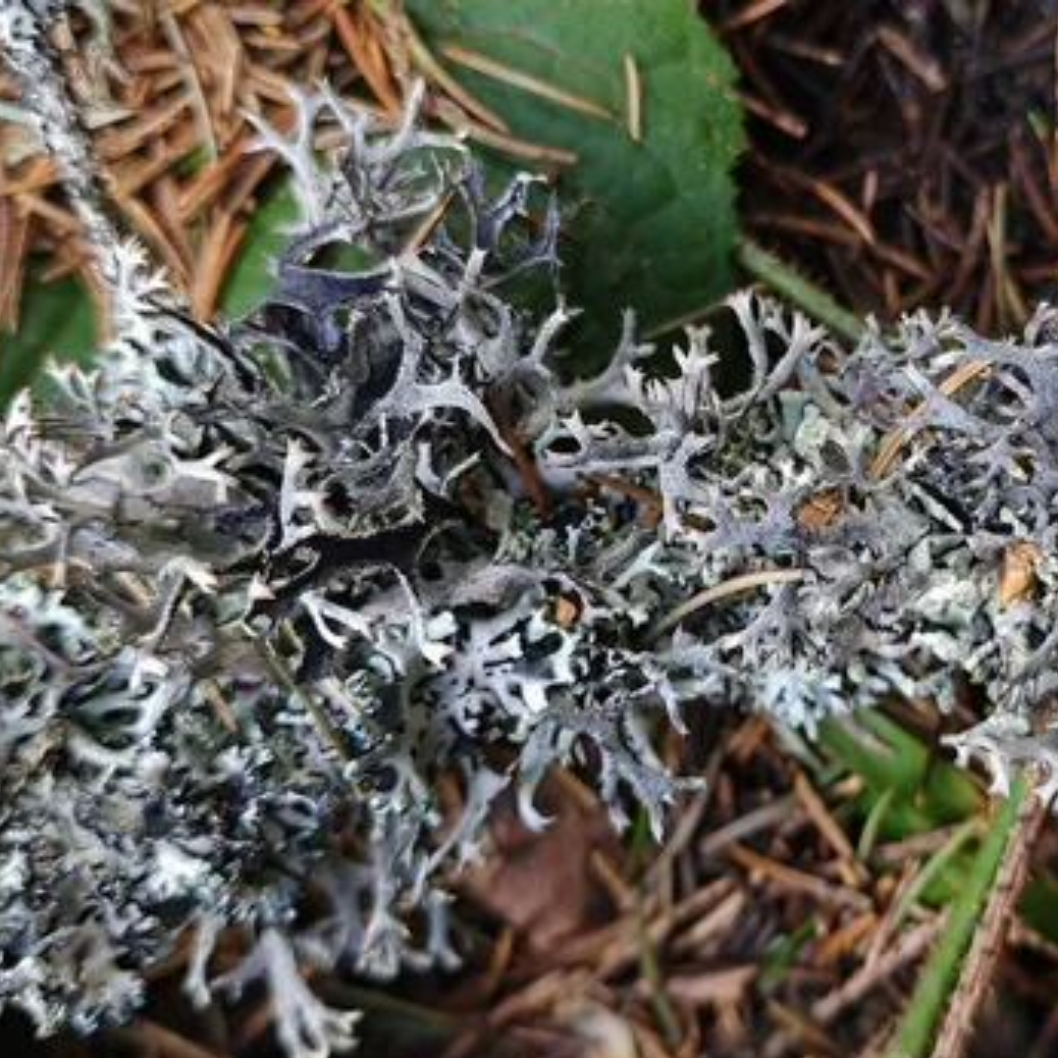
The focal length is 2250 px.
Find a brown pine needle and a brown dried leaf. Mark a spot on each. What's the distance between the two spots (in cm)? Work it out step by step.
Brown pine needle: at (527, 84), depth ≈ 22.0 cm
Brown dried leaf: at (545, 863), depth ≈ 22.9 cm
Gap in the image plane ≈ 7.7 cm
Depth gap = 22.9 - 22.0 = 0.9 cm
Distance = sqrt(gap in the image plane^2 + depth gap^2) = sqrt(7.7^2 + 0.9^2) = 7.8 cm
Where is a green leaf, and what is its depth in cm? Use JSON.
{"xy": [900, 775], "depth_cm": 22.8}
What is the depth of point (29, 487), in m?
0.189
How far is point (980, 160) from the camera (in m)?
0.230
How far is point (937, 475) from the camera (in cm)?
19.6
